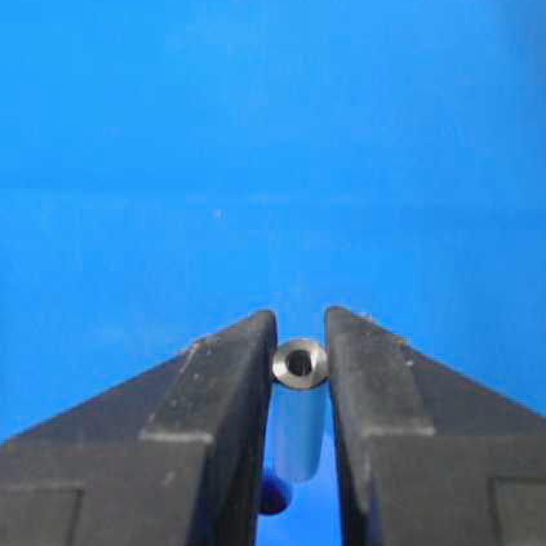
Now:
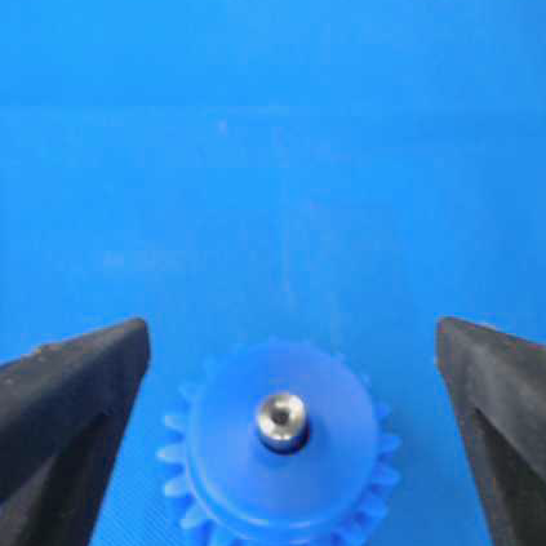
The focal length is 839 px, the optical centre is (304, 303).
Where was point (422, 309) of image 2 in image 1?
hidden
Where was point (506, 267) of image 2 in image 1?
[478, 352]
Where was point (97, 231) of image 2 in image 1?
[96, 311]
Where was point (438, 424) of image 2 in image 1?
hidden
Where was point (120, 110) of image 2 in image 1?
[121, 198]
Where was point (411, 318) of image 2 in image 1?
hidden
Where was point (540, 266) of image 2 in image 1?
[509, 352]
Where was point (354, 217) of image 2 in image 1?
[336, 302]
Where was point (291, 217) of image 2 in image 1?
[277, 301]
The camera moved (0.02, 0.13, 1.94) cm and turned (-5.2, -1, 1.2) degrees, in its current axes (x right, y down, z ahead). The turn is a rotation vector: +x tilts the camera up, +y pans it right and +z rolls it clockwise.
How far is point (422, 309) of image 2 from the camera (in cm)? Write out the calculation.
In image 1: hidden, so can't triangulate
Depth ≈ 27.7 cm
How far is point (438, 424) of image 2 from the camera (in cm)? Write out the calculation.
In image 1: hidden, so can't triangulate
Depth ≈ 25.6 cm
